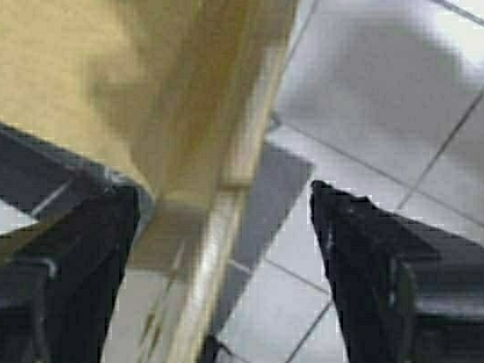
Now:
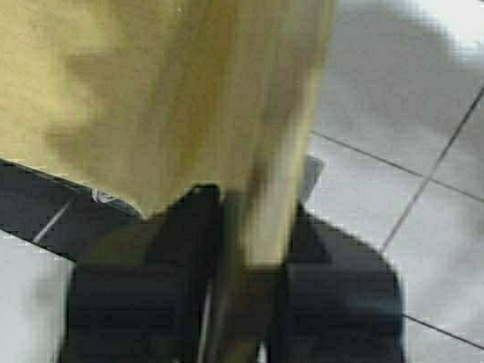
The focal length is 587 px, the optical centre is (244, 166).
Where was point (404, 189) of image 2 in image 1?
[390, 196]
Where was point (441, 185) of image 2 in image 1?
[427, 197]
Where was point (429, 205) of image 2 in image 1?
[413, 213]
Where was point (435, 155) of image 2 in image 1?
[421, 167]
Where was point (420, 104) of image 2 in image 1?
[412, 115]
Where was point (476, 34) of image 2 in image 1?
[470, 53]
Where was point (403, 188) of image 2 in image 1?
[390, 195]
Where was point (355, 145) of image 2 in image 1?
[347, 149]
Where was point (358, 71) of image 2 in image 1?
[356, 79]
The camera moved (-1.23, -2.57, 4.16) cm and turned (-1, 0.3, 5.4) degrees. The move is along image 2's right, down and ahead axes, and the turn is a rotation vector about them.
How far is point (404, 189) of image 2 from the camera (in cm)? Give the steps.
In image 1: (390, 196)
Lens distortion: small
With the camera's turn undone = (390, 196) rotated by (1, -0.3, -5.4) degrees = (388, 172)
Disparity in y = 172 - 189 = -17 px
Pixels from centre = 172 - 166 = 6 px
Depth = (focal length · move down - pixels from centre · move ahead) / disparity = (587 · (-2.57) - 6 · 4.16) / (-17) = (-1508.59 - 24.96) / (-17) = -1533.55 / (-17) = 90.2 cm
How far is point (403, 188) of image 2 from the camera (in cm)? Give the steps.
In image 1: (390, 195)
Lens distortion: small
With the camera's turn undone = (390, 195) rotated by (1, -0.3, -5.4) degrees = (388, 171)
Disparity in y = 171 - 188 = -17 px
Pixels from centre = 171 - 166 = 5 px
Depth = (focal length · move down - pixels from centre · move ahead) / disparity = (587 · (-2.57) - 5 · 4.16) / (-17) = (-1508.59 - 20.8) / (-17) = -1529.39 / (-17) = 90.0 cm
